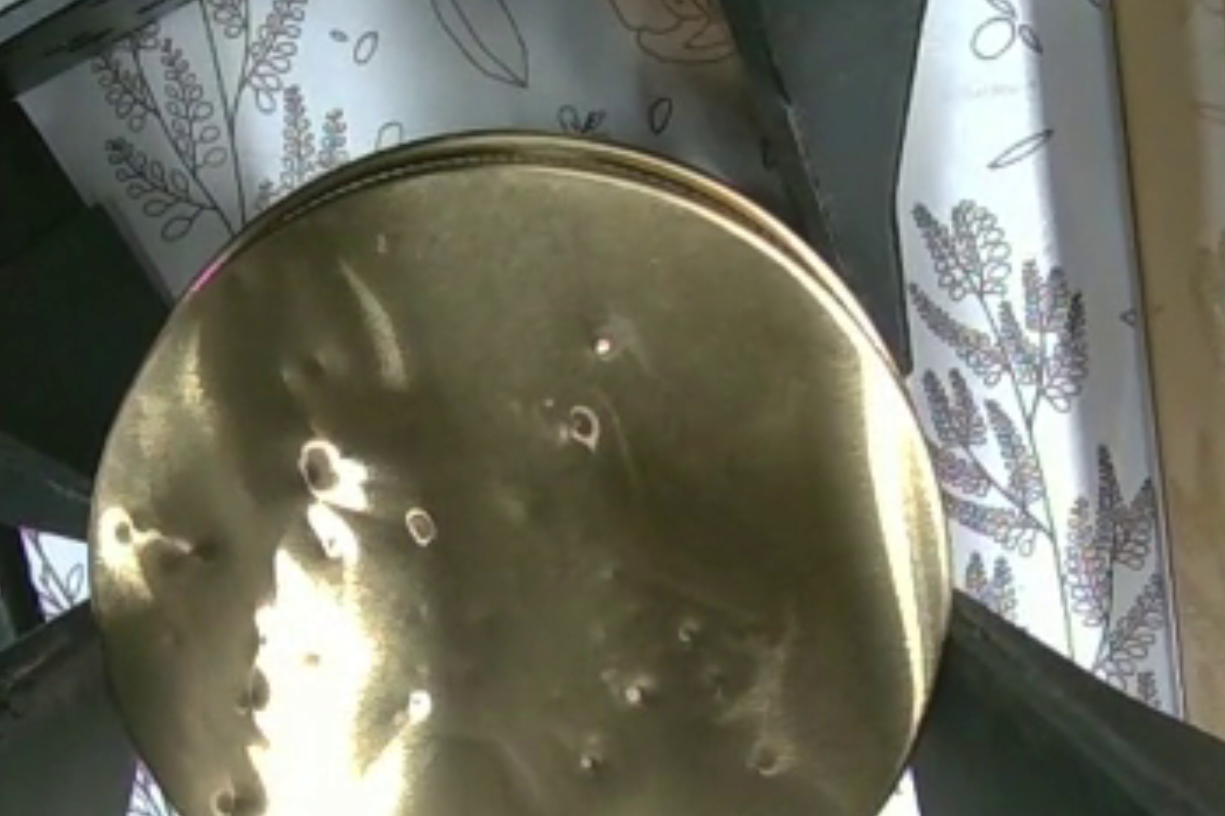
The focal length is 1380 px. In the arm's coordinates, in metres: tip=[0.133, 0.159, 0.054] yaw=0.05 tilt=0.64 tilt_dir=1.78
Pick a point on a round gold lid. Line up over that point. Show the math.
Round gold lid: at (519, 534)
Spot straight below the gripper: (527, 623)
Offset right in the picture ≈ 0.003 m
Offset up in the picture ≈ 0.016 m
Picture right, in the arm's axes = (cos(yaw), sin(yaw)) = (cos(0.05), sin(0.05)) = (0.999, 0.050)
Picture up, in the arm's axes = (-sin(yaw), cos(yaw)) = (-0.050, 0.999)
Move = offset right × picture right + offset up × picture up = 0.003 × (0.999, 0.050) + 0.016 × (-0.050, 0.999) = (0.002, 0.016) m
Target = tip + move = (0.133, 0.159) + (0.002, 0.016) = (0.135, 0.175) m
Length of the move = √(0.002² + 0.016²) = 0.016 m
Lined up before the move (within 0.02 m)? 0.016 < 0.02, so yes
